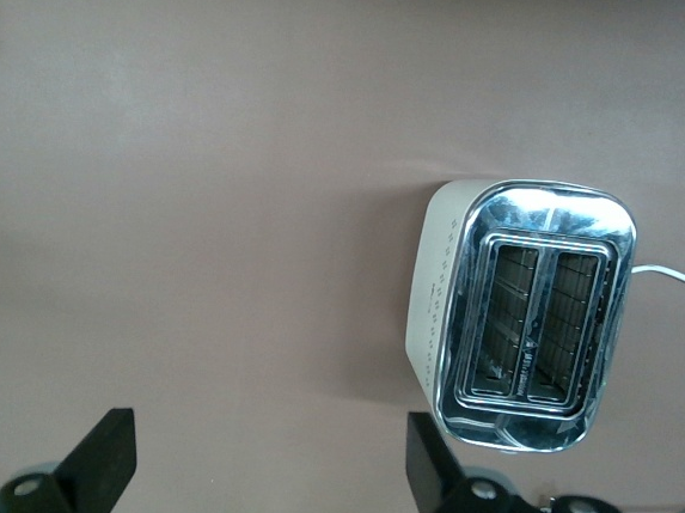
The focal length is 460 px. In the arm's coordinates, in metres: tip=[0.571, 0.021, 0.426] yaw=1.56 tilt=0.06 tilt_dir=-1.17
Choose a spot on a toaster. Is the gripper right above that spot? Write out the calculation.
Toaster: at (524, 266)
Where the gripper would land: (311, 253)
Offset right in the image ≈ 0.198 m
Offset up in the image ≈ 0.010 m, after correcting for the viewing angle (in raw pixels, the point is below the landing spot)
Image right, in the arm's axes = (cos(yaw), sin(yaw)) = (cos(1.56), sin(1.56)) = (0.011, 1.000)
Image up, in the arm's axes = (-sin(yaw), cos(yaw)) = (-1.000, 0.011)
Move = offset right × image right + offset up × image up = 0.198 × (0.011, 1.000) + 0.010 × (-1.000, 0.011) = (-0.008, 0.198) m
Target = tip + move = (0.571, 0.021) + (-0.008, 0.198) = (0.563, 0.219) m
Distance to move = √((-0.008)² + 0.198²) = 0.198 m
Lined up (within 0.02 m)? 0.198 ≥ 0.02, so no
